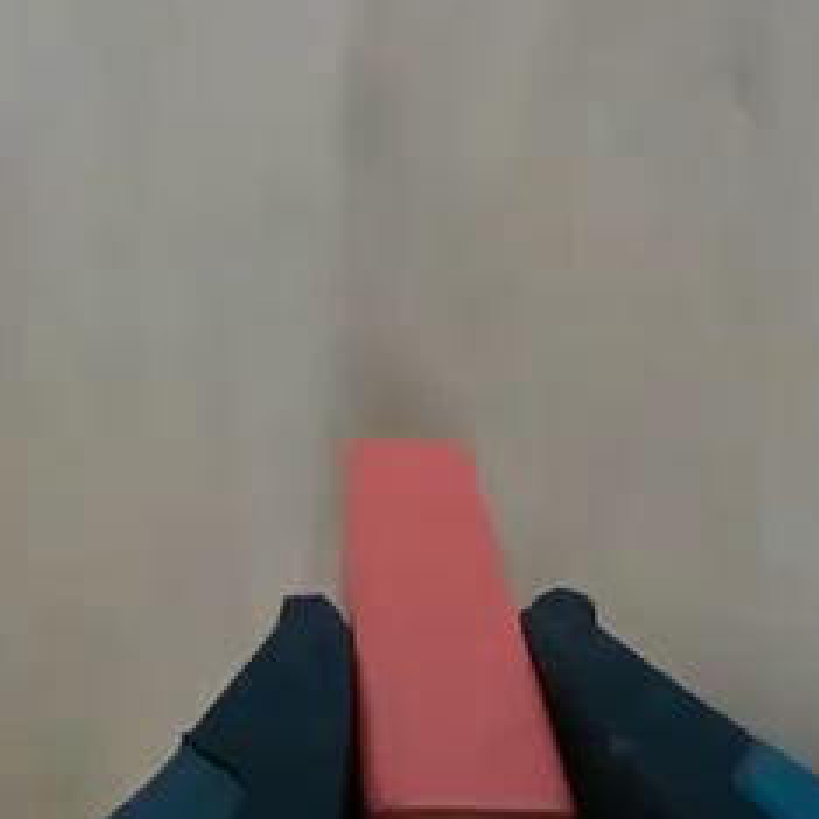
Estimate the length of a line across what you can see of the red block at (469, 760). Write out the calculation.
Actual span ≈ 1.3 cm
Endpoints: (363, 763), (559, 758)
Span in pixels = sqrt((559 - 363)^2 + (763 - 758)^2) = 196 px
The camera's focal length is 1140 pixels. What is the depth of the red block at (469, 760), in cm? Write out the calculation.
Distance = focal length * actual span / span in pixels = 1140 * 1.3 / 196 = 7.6 cm
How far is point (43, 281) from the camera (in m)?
0.258
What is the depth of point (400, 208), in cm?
26.0
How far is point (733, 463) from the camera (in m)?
0.274
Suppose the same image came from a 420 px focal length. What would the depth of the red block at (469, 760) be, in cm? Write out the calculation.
Distance = focal length * actual span / span in pixels = 420 * 1.3 / 196 = 2.8 cm
